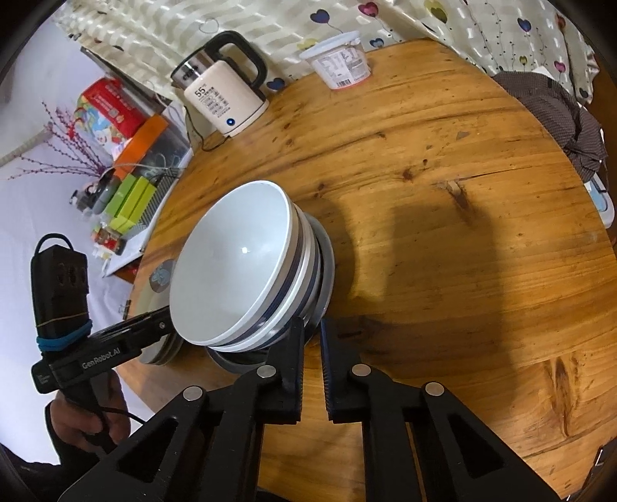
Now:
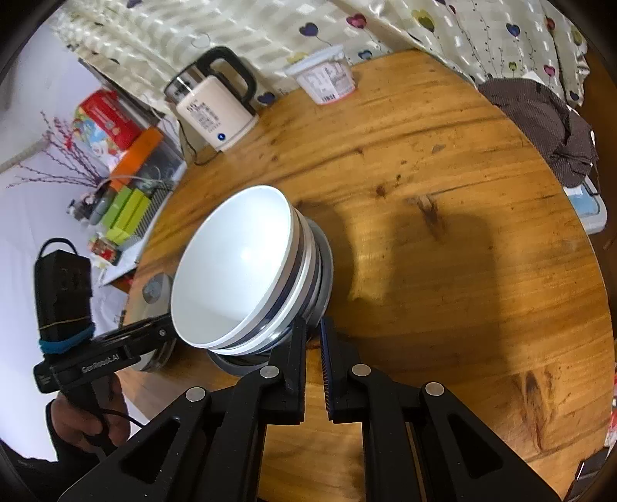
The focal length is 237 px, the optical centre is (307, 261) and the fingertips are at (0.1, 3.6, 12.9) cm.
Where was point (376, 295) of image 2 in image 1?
[410, 280]
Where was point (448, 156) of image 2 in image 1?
[473, 143]
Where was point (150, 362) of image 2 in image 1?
[159, 353]
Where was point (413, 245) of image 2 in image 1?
[445, 229]
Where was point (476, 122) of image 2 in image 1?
[497, 112]
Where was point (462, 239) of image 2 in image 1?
[493, 225]
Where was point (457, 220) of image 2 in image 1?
[487, 206]
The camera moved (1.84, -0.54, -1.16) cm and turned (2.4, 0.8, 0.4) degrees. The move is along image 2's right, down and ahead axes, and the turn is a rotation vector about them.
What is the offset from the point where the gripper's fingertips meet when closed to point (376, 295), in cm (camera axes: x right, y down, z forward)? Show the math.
Same point in image 1: (410, 280)
Lens distortion: too large to triangulate
Depth by eye: about 15.9 cm
Right of the camera: about 4.8 cm
Down from the camera: about 2.3 cm
From the fingertips = (right, down, depth) - fingertips = (4.8, 2.3, 15.9) - (0.1, 3.6, 12.9) = (4.7, -1.3, 3.0) cm
Between the fingers? no
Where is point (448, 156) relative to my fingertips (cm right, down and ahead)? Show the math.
Same point in image 1: (473, 143)
Lens distortion: too large to triangulate
Depth by eye: about 17.7 cm
Right of the camera: about 13.1 cm
Down from the camera: about -9.8 cm
From the fingertips = (right, down, depth) - fingertips = (13.1, -9.8, 17.7) - (0.1, 3.6, 12.9) = (13.0, -13.4, 4.8) cm
Between the fingers? no
